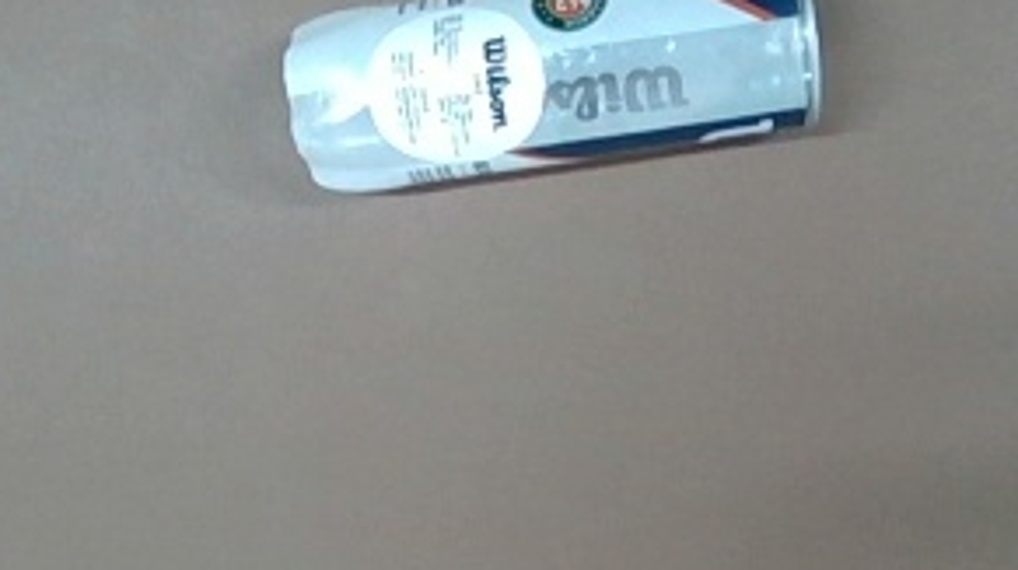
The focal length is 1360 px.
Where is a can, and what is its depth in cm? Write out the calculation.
Pixel: (550, 71)
Edge pixels: (287, 112), (817, 35)
Apparent size = √((817 − 287)² + (112 − 35)²) = 536 px
True size ≈ 20.9 cm
Depth = focal length × true size ÷ apparent size = 1360 × 20.9 ÷ 536 = 53.0 cm
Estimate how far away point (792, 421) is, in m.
0.612
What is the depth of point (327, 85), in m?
0.535
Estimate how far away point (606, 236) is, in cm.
60.7
